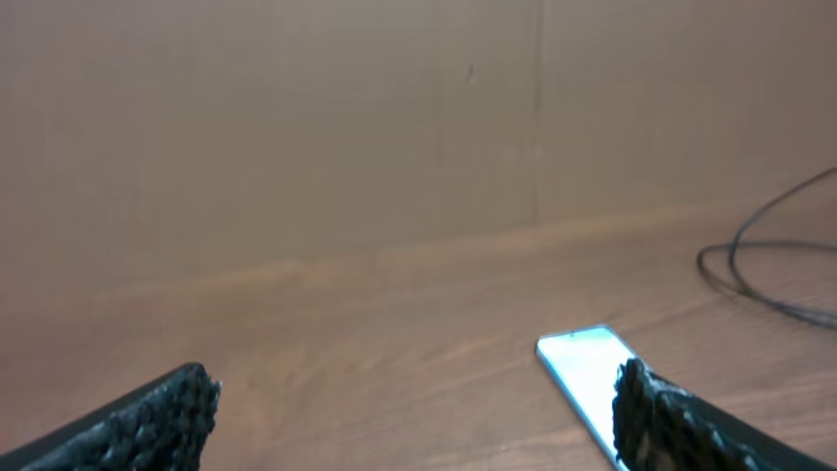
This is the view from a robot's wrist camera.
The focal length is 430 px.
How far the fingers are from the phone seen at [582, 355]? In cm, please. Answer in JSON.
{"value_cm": 32.3}

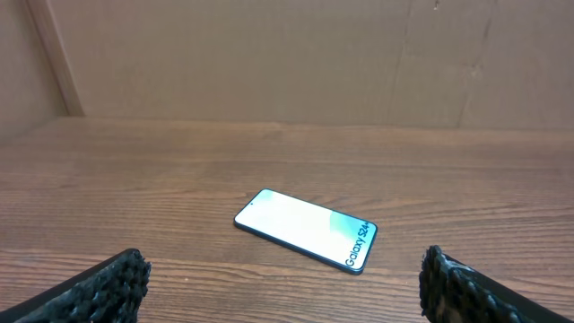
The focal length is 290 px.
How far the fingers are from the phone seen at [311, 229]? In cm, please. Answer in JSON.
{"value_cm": 24.7}

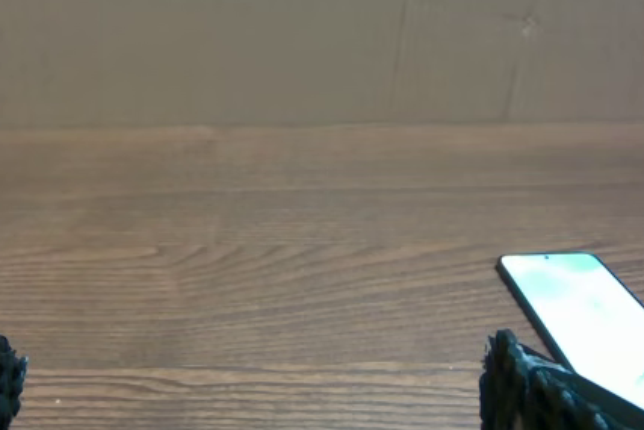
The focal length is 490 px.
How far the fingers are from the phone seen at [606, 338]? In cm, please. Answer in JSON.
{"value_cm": 30.8}

